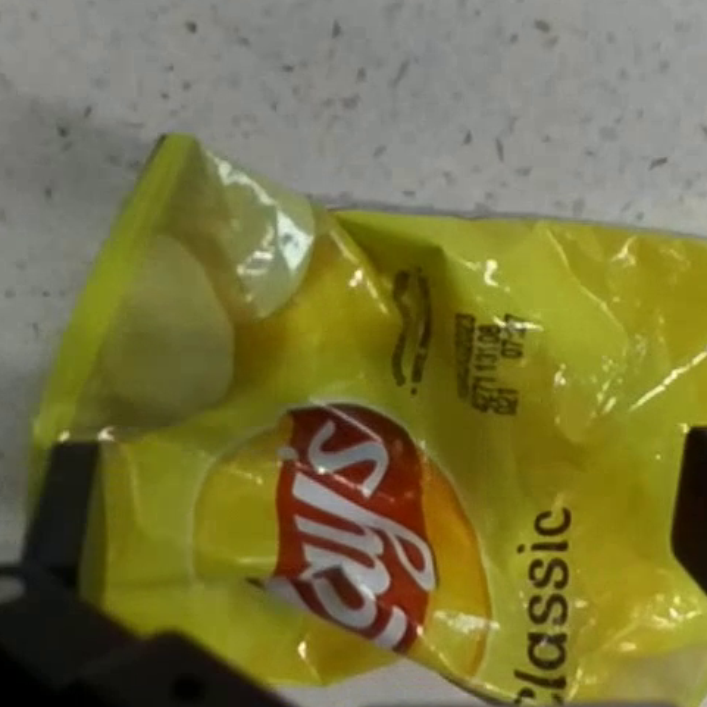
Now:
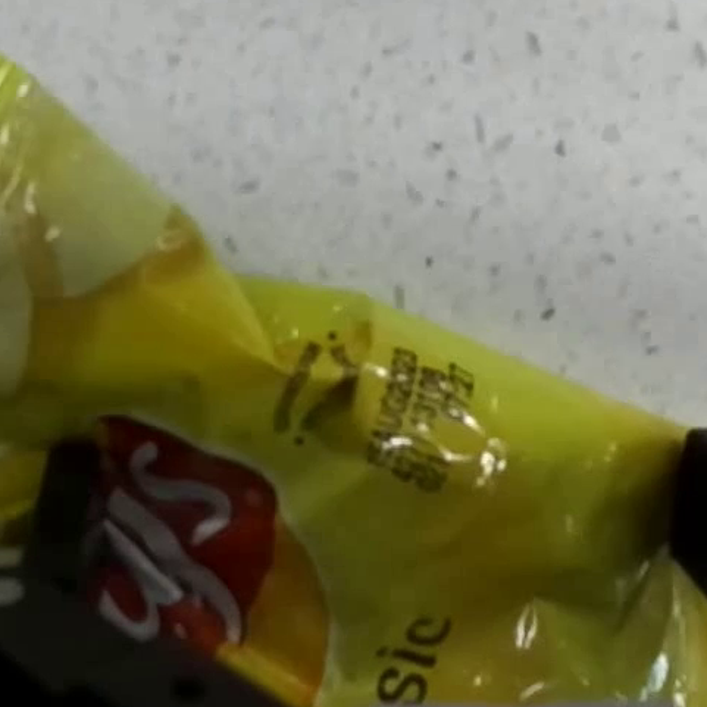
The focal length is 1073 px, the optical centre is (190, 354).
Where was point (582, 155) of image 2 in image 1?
out of view
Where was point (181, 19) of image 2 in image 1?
out of view
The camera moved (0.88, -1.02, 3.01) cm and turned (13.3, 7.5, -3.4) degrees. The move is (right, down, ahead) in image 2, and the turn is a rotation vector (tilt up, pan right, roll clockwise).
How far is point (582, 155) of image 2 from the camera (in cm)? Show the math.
Match in image 1: out of view, so can't triangulate
Estimated depth ≈ 16.1 cm
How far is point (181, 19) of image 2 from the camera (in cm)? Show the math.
Match in image 1: out of view, so can't triangulate
Estimated depth ≈ 15.4 cm
